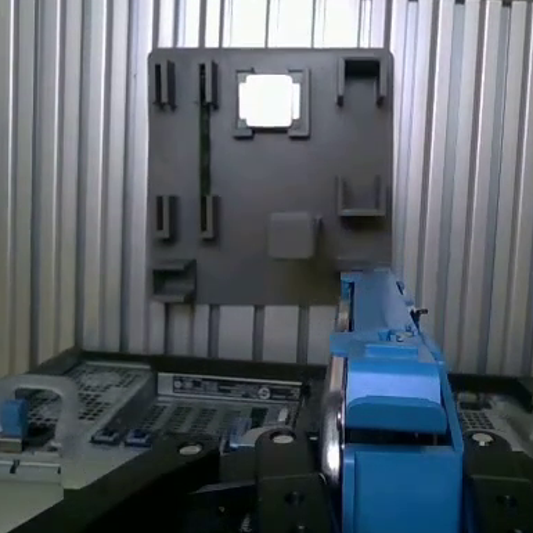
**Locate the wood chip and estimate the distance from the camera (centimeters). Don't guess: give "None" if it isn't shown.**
None

